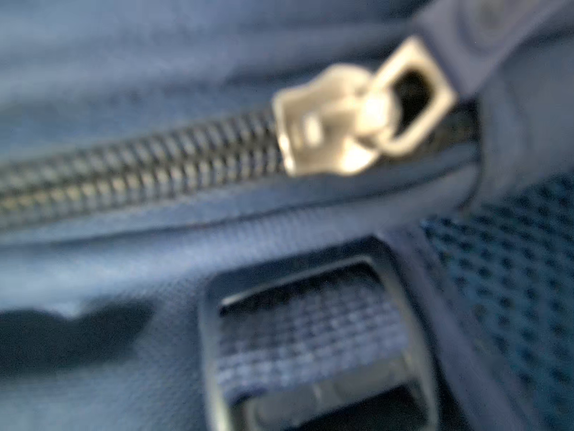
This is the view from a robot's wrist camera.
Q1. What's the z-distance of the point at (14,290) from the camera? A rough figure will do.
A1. 55 mm

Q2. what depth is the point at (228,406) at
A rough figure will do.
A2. 67 mm

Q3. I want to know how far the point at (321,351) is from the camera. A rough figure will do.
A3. 73 mm

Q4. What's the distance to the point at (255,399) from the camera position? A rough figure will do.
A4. 68 mm

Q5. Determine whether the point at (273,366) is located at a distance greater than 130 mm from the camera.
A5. Nope

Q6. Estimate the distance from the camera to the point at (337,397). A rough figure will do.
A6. 70 mm

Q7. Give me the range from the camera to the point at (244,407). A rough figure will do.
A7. 64 mm

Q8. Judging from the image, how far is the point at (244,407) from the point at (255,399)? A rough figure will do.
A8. 5 mm

